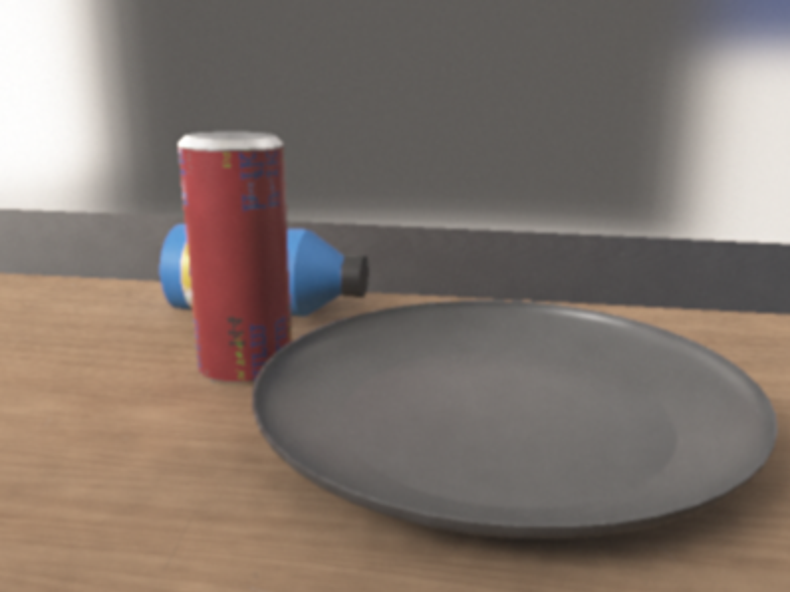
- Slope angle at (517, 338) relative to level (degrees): 16 degrees
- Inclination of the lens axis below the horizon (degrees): 18 degrees
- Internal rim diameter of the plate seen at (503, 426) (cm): 24.9cm
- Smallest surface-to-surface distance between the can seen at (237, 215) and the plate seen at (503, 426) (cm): 0.4cm
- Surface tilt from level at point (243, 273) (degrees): 90 degrees
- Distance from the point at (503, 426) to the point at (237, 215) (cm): 17.1cm
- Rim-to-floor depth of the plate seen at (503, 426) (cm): 2.0cm
